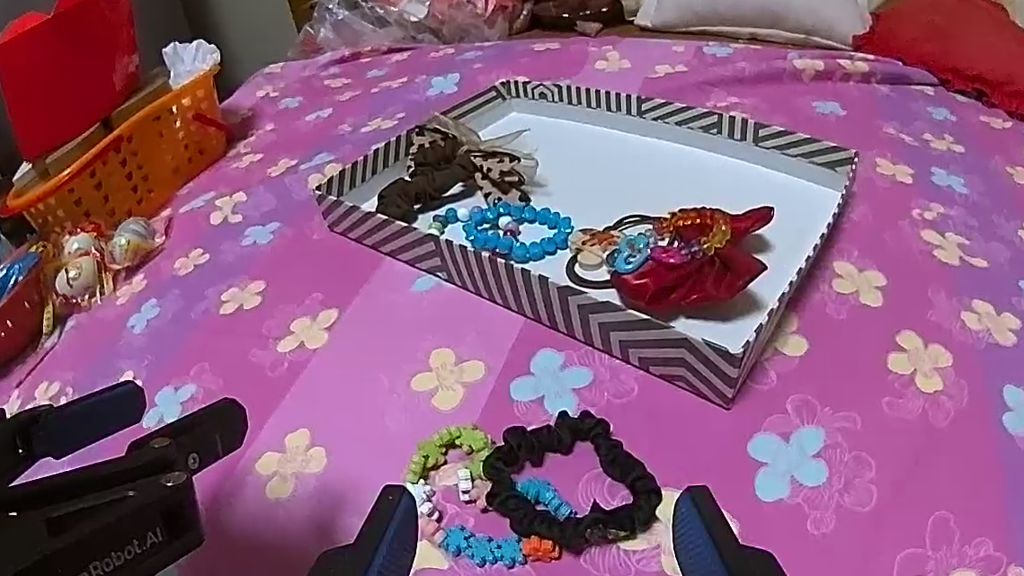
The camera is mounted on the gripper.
<question>Scanning sideways across the image, starting from which edge, left or right, would the striped box at 708,370 turn up later?
a: right
b: left</question>
<answer>b</answer>
<question>Which half of a mirrored copy of this photo contains the part of the orange basket at 129,175, left or right?
a: left
b: right</question>
<answer>b</answer>
